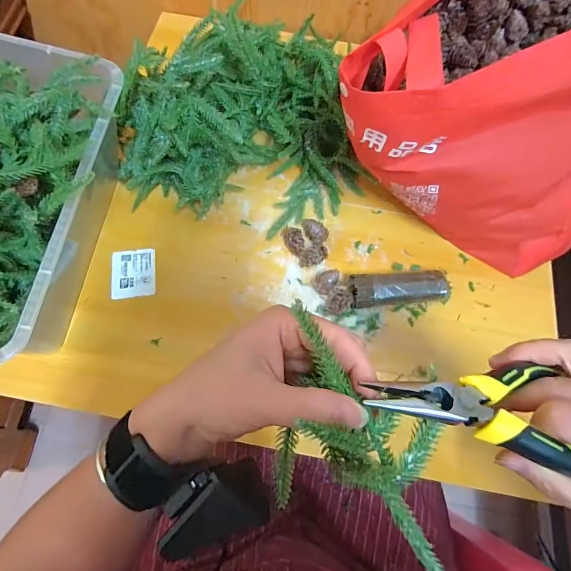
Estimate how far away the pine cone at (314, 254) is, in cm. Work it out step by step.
Opposite edges: (298, 256), (327, 256)
True span ≈ 3.4 cm
Span in pixels = 327 - 298 = 29 px
Focal length ≈ 370 px
Distance from the camera = focal length * true span / span in pixels = 370 * 3.4 / 29 = 43.4 cm
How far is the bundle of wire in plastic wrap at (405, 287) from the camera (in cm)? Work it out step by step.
Opposite edges: (349, 291), (449, 283)
True span ≈ 11.2 cm
Span in pixels = sqrt((449 - 349)^2 + (291 - 283)^2) = 100 px
Distance from the camera = focal length * true span / span in pixels = 370 * 11.2 / 100 = 41.4 cm
